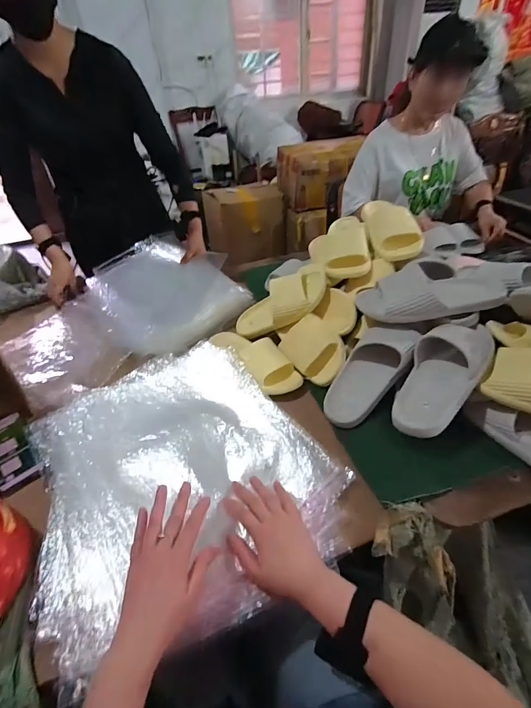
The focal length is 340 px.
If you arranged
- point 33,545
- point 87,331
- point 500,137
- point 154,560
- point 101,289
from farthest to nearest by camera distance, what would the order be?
point 500,137 → point 101,289 → point 87,331 → point 33,545 → point 154,560

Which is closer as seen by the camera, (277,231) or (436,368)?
(436,368)

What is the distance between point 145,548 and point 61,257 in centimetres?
97.8

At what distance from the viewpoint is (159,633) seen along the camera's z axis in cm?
36.1

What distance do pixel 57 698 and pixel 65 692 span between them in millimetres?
10

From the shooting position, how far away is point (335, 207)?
1785 millimetres

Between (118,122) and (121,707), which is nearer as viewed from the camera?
(121,707)

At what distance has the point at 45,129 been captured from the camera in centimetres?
101.9

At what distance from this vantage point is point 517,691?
729 millimetres

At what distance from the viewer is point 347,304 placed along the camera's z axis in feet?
2.456

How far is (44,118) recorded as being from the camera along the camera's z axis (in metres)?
1.005

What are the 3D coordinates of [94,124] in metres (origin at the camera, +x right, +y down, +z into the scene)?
(-0.527, -0.705, 1.061)

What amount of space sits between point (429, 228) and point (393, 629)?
1303 mm

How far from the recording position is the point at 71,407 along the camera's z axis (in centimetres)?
64.2

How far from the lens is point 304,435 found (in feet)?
1.918

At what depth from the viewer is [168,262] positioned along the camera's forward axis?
1.069 metres

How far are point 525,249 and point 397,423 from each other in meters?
1.122

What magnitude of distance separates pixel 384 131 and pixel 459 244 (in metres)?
0.520

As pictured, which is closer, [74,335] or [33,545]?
[33,545]

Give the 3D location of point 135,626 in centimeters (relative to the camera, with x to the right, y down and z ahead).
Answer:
(-13.8, 28.8, 36.4)

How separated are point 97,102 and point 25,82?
17.7 centimetres

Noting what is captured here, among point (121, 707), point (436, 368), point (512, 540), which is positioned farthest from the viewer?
point (512, 540)

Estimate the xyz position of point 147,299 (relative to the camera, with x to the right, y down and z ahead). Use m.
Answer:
(-0.336, -0.156, 0.985)
